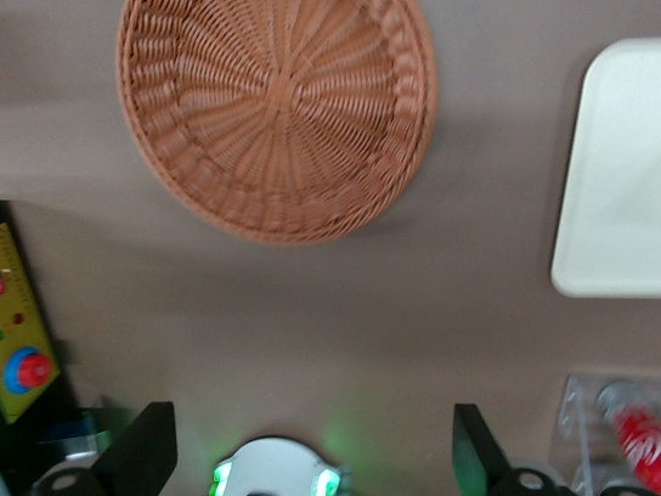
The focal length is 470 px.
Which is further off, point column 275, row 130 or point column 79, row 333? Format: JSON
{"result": "point column 79, row 333"}
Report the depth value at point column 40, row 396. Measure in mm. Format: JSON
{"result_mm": 654}
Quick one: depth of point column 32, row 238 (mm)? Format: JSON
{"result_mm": 600}
